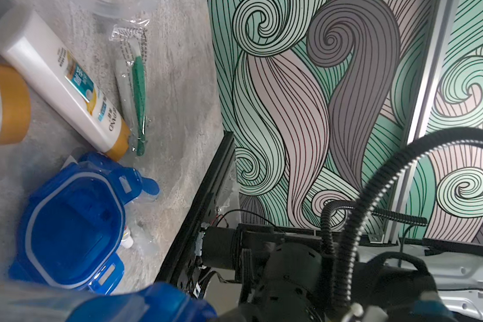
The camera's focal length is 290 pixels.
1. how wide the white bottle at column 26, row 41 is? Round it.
3 centimeters.
